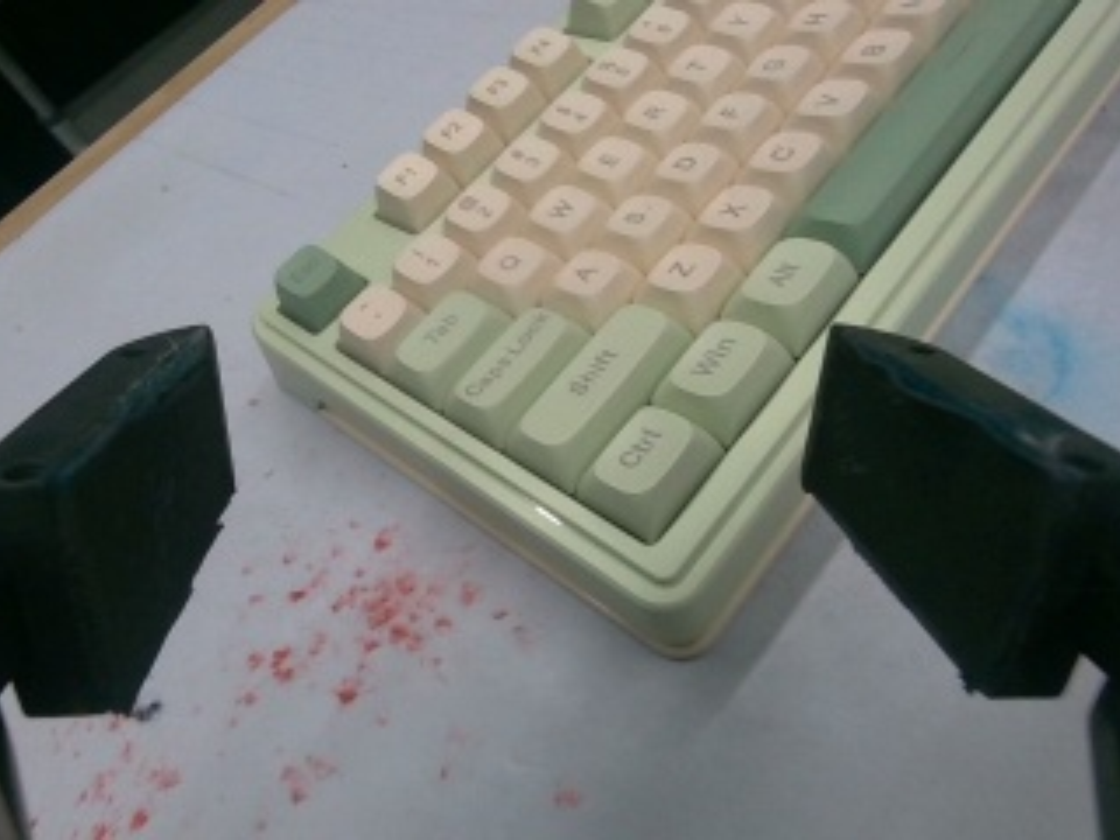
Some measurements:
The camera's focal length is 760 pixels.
Between the Ctrl key seen at (656, 463) and the green space bar seen at (859, 211), the distance is seven centimetres.
